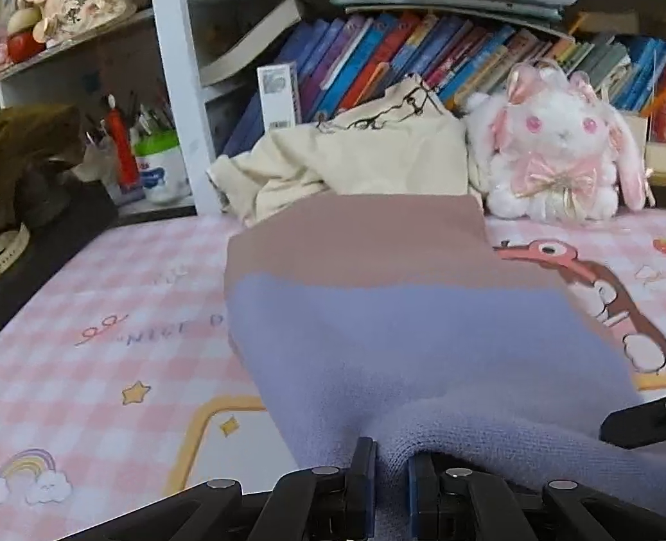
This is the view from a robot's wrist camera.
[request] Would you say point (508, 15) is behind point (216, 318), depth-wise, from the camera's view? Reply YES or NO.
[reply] YES
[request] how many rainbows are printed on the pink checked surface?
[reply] just one
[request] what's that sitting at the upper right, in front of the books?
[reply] it's a white plush bunny with pink ears and a pink bow.
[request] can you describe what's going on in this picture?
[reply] a black gripper is pinching a piece of knit fabric in purple-blue and dusty pink, over a pink checked surface with cartoon prints. behind it are a crumpled cream cloth, a fluffy stuffed toy and shelves full of books and odds and ends.
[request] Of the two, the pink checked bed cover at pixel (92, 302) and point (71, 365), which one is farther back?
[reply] pink checked bed cover at pixel (92, 302)
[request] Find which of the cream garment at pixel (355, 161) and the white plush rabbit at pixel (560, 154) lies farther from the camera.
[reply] cream garment
